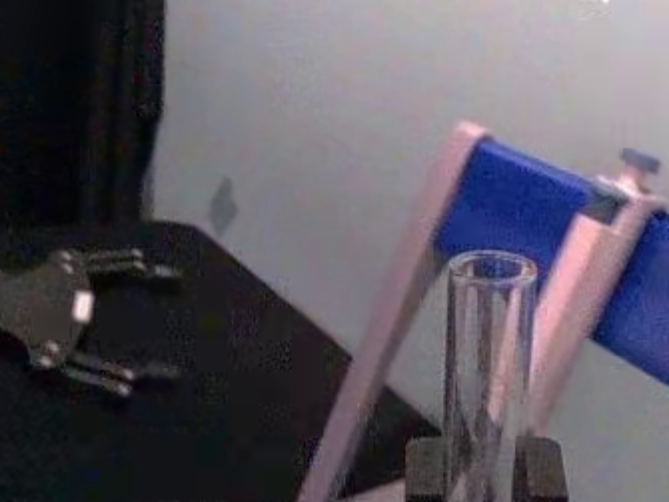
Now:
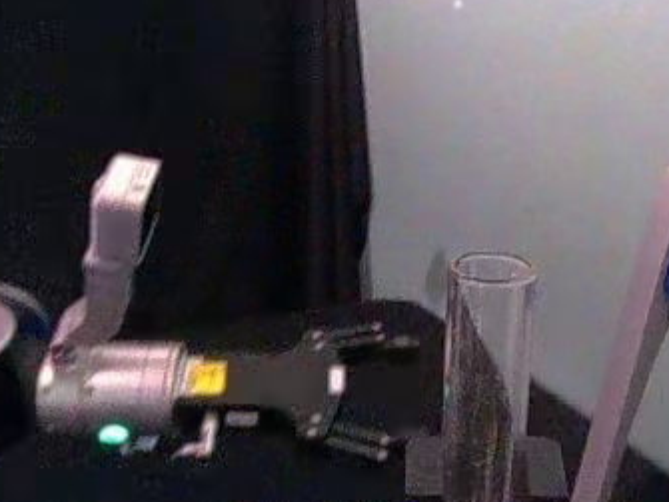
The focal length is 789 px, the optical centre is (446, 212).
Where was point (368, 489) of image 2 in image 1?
[108, 427]
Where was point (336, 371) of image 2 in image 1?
[84, 297]
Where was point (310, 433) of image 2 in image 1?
[44, 362]
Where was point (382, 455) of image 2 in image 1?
[125, 390]
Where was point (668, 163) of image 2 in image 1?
[456, 120]
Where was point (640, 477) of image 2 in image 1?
[392, 416]
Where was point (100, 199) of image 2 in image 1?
out of view
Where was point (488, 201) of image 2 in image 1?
[280, 133]
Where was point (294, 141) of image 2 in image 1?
[75, 39]
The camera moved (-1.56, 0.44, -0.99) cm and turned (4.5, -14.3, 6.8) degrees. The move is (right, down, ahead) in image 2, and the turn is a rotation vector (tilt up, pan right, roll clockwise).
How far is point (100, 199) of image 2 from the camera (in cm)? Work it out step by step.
Match in image 1: out of view, so can't triangulate
Estimated depth ~ 37.7 cm
